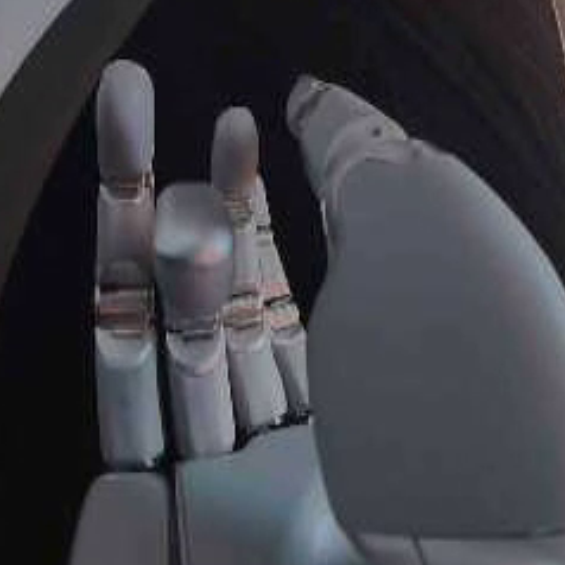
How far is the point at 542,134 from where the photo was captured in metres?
1.118

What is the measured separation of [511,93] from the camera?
41.88 inches

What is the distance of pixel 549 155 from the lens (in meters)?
1.123

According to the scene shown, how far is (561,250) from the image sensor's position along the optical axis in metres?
1.087

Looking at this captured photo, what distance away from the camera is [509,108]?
3.435 ft

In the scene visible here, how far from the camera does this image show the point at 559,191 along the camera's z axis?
3.686 feet

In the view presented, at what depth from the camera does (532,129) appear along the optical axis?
1092 millimetres
